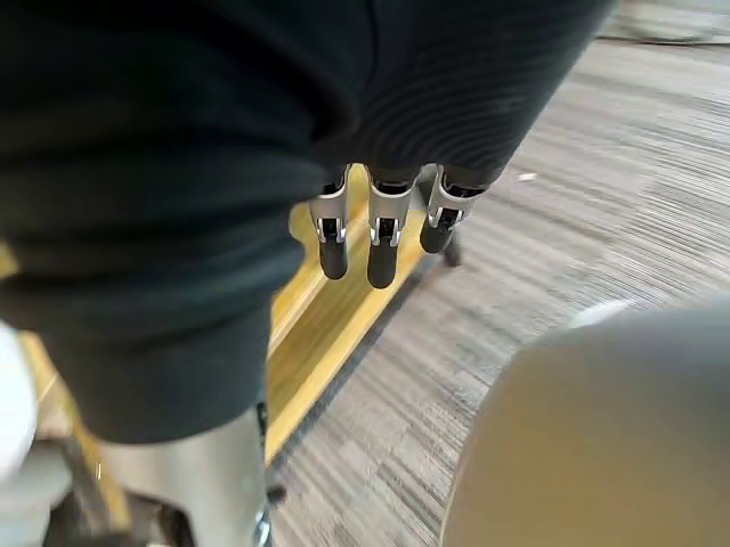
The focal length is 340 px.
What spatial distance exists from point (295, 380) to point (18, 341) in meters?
0.344

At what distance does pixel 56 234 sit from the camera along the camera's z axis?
1.77 inches

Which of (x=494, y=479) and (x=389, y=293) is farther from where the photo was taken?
(x=389, y=293)

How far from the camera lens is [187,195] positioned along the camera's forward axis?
0.147ft

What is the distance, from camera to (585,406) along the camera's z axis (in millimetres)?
102

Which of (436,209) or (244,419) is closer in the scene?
(244,419)

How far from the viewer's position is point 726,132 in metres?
0.519

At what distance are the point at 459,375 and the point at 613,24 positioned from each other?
2.396ft

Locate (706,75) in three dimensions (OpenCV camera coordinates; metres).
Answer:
(0.584, -0.352, 0.555)

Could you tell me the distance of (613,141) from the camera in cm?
58.4

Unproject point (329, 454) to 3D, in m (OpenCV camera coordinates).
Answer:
(-0.048, 0.297, 0.609)

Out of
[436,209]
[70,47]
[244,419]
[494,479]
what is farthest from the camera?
[436,209]

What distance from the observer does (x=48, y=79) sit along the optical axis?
1.34 inches

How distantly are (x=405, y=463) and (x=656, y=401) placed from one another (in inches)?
20.84

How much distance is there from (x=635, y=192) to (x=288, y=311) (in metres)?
0.573

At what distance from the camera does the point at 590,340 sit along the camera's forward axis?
111 mm

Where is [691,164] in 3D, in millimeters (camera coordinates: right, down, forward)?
(520, -189, 526)

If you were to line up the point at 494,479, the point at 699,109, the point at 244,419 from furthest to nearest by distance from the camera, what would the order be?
the point at 699,109 > the point at 494,479 > the point at 244,419

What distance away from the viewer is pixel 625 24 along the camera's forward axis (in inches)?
25.12

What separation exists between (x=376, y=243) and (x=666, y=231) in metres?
0.584

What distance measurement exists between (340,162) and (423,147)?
17 mm

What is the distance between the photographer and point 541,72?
5.3 centimetres

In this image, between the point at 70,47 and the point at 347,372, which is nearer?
the point at 70,47
